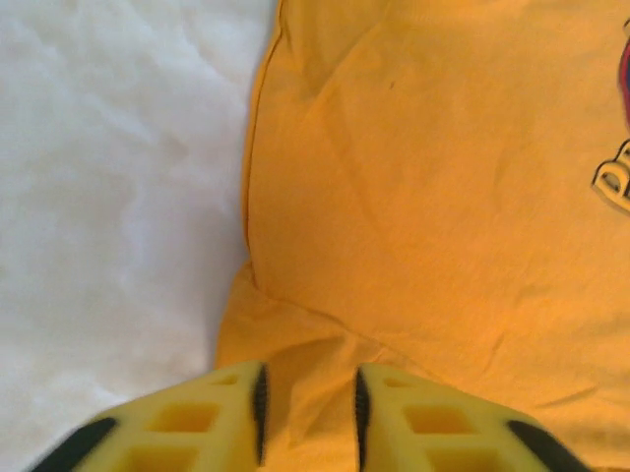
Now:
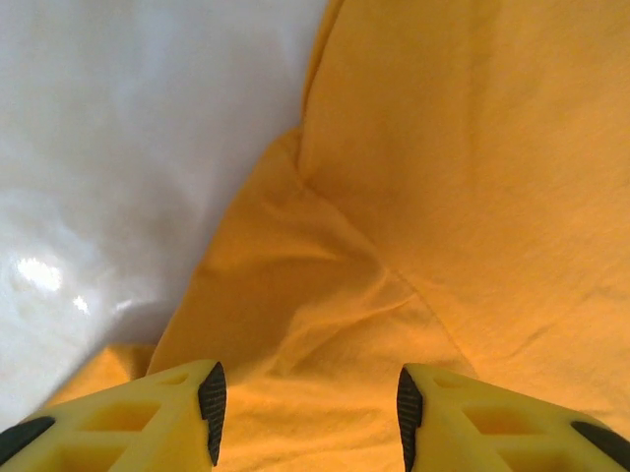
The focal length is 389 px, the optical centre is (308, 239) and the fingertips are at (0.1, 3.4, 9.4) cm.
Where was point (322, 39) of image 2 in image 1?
[244, 194]
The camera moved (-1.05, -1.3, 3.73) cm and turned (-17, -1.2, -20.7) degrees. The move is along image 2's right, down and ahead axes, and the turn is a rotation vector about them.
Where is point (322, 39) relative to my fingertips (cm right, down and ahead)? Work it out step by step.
Match in image 1: (244, 194)
Lens distortion: small
Without the rotation = (244, 194) rotated by (17, 1.2, 20.7) degrees = (291, 51)
Parallax in x = 291 - 322 = -31 px
Pixels from centre = 291 - 308 = -17 px
Depth = (focal length * move right - pixels from centre * move ahead) / parallax = (389 * (-1.05) - (-17) * 3.73) / (-31) = (-408.45 - (-63.41)) / (-31) = -345.04 / (-31) = 11.1 cm
Right of the camera = (x - centre x) * depth / focal length = (322 - 308) * 11.1 / 389 = 0.4 cm
Down from the camera = (y - centre y) * depth / focal length = (39 - 239) * 11.1 / 389 = -5.7 cm
From the fingertips = (right, down, depth) - fingertips = (0.4, -5.7, 11.1) - (0.1, 3.4, 9.4) = (0.3, -9.1, 1.7) cm
Is that point where the fingertips would close? no
